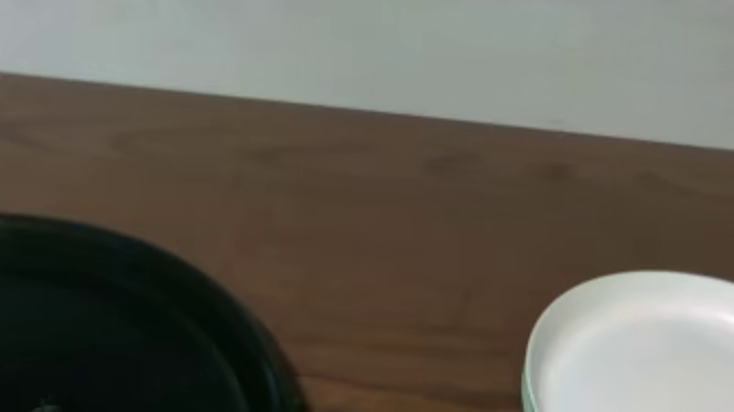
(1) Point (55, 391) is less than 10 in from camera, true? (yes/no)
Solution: No
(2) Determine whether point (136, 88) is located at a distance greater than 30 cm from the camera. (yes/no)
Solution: Yes
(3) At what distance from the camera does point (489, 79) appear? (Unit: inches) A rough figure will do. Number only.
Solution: 23
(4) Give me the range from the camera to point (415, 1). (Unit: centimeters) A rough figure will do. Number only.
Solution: 57
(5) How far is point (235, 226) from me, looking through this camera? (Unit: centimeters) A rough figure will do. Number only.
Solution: 45
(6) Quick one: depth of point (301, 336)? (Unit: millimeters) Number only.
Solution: 365
